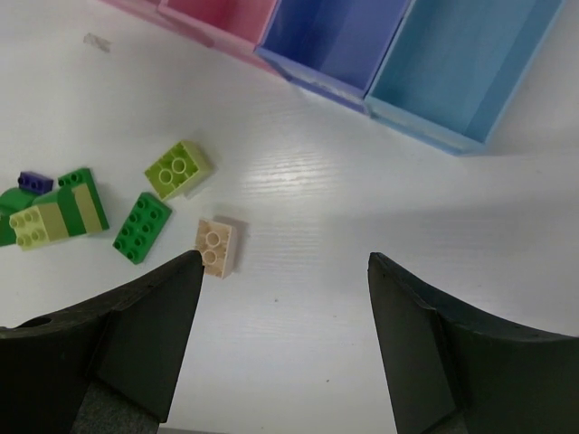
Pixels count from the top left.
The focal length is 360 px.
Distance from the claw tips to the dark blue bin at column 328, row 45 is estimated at 7.9 inches.
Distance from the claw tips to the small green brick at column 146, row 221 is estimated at 8.8 inches.
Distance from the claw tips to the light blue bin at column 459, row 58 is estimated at 8.3 inches.
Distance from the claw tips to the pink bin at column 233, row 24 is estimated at 9.1 inches.
